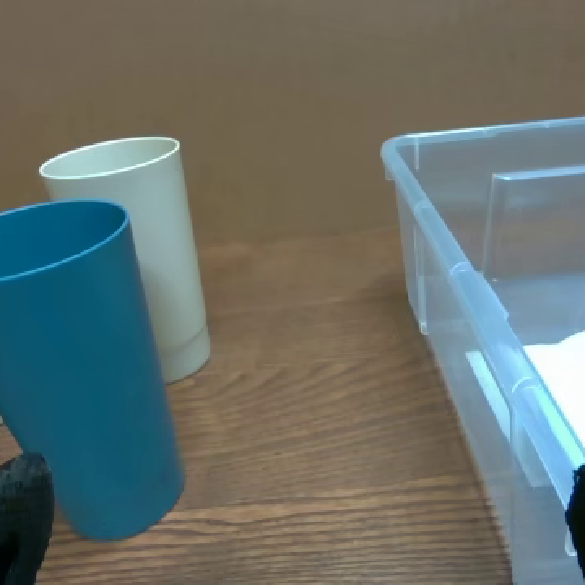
Judging from the image, the blue cup located at x=26, y=277 is about 0.18 metres long.
The real width of the blue cup located at x=26, y=277 is roughly 0.08 metres.
Relative to the camera, the blue cup located at x=26, y=277 sits at a depth of 0.20 metres.
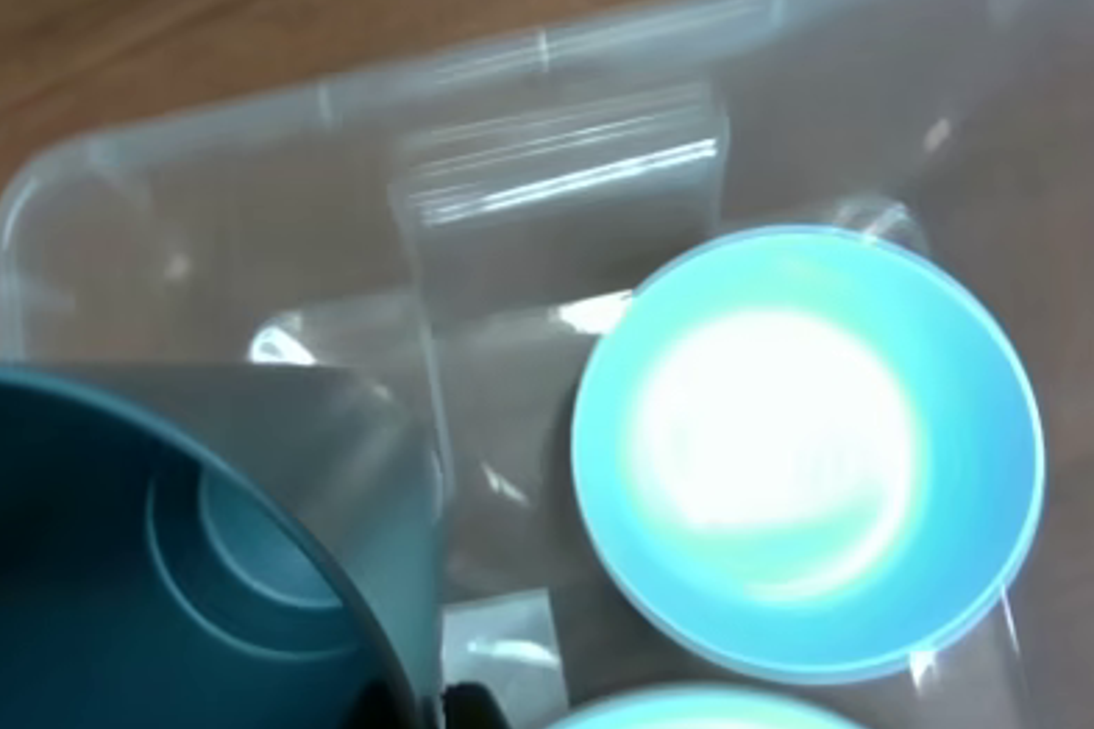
Relative to the camera, the blue cup located at x=811, y=432 sits at a depth of 0.26 metres.
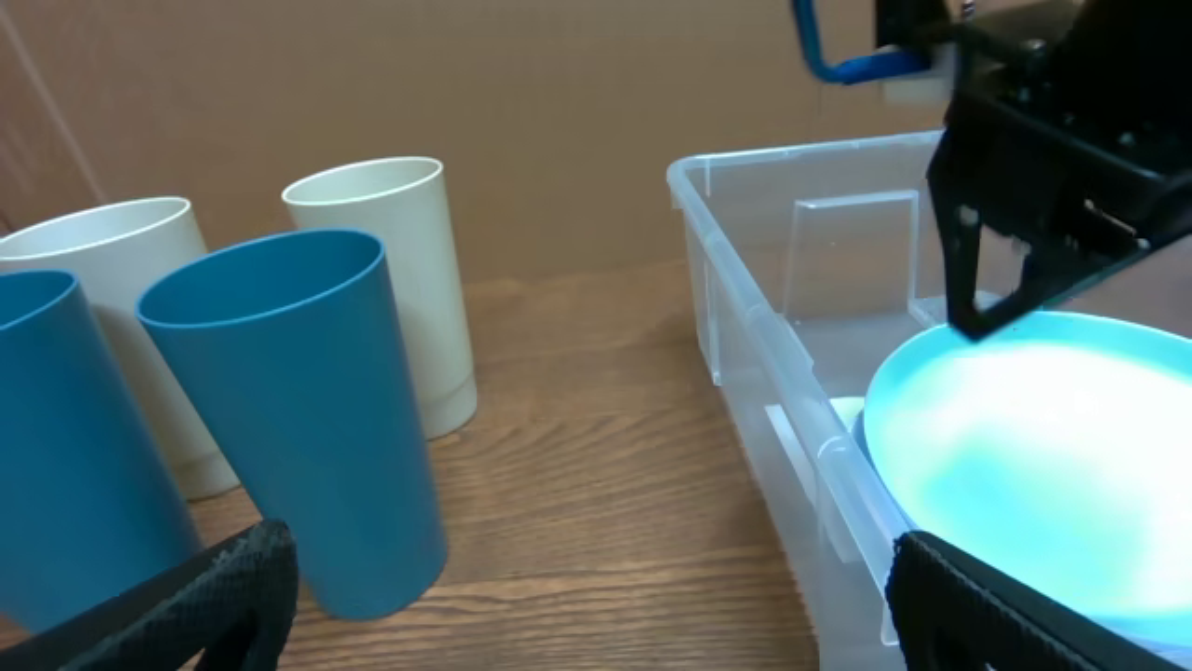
Relative to the camera, the container located at x=812, y=241 sits at a depth of 0.43 metres.
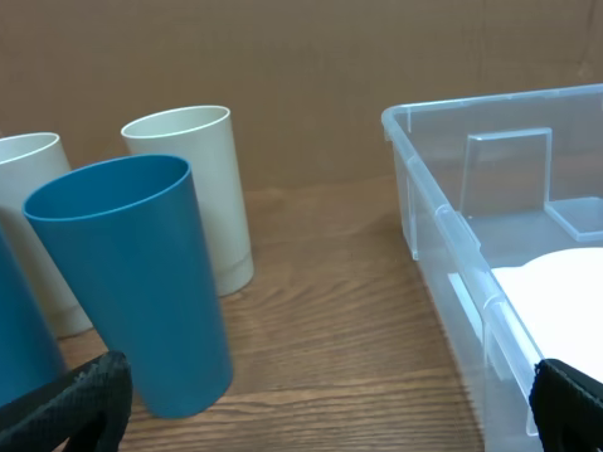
Relative to the camera, the blue cup located at x=111, y=214 sits at a depth of 0.20 metres.
